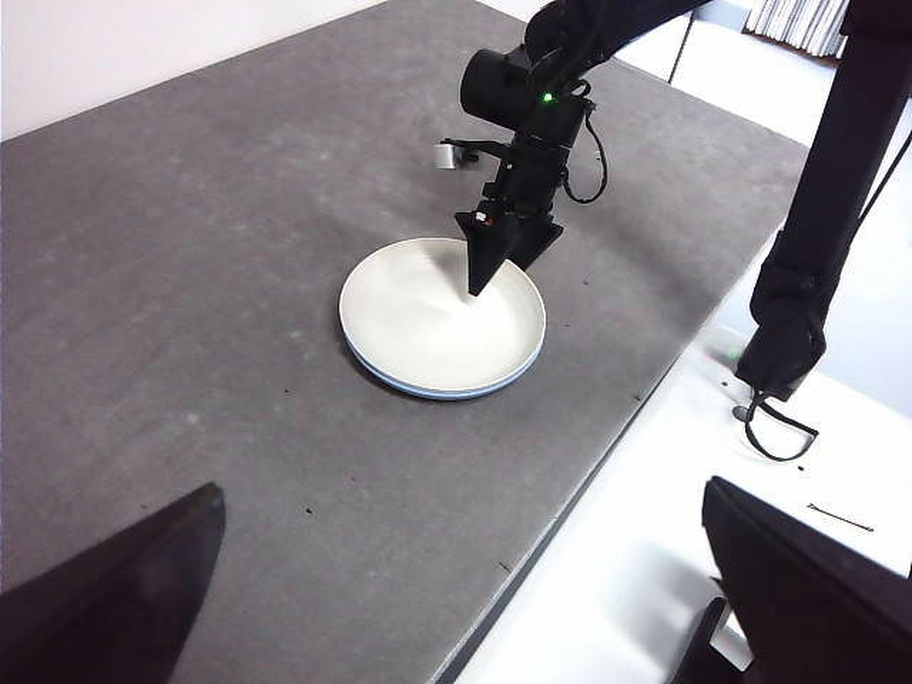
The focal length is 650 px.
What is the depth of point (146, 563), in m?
0.096
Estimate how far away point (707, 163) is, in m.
0.918
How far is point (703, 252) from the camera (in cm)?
78.5
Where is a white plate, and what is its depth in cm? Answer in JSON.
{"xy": [435, 341], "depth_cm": 63.0}
